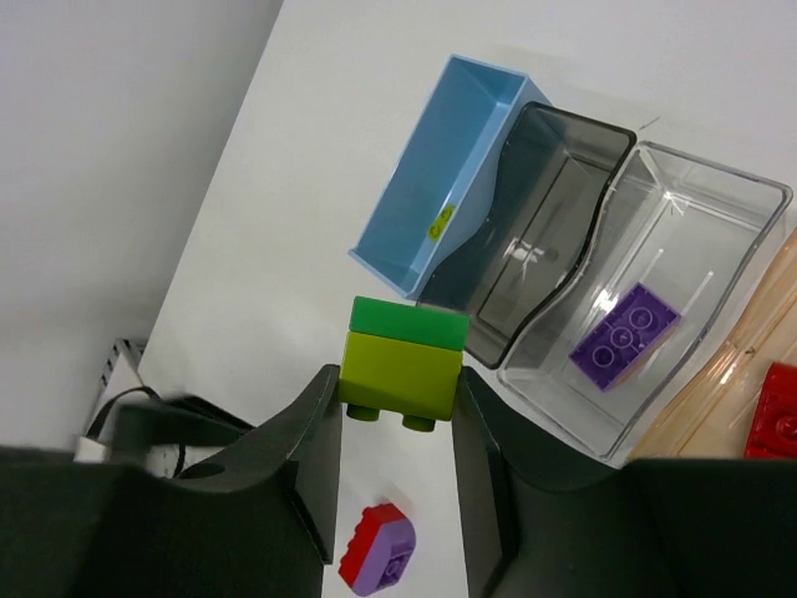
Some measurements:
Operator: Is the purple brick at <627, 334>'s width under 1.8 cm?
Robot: no
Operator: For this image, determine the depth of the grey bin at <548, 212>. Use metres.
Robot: 0.367 m from the camera.
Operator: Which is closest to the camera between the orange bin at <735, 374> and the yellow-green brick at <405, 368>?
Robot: The yellow-green brick is closest.
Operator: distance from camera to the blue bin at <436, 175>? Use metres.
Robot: Approximately 0.403 m.
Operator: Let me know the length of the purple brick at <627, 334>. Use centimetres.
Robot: Around 6.3 cm long.
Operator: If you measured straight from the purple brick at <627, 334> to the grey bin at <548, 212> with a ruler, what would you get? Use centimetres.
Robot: It's about 11.6 cm.
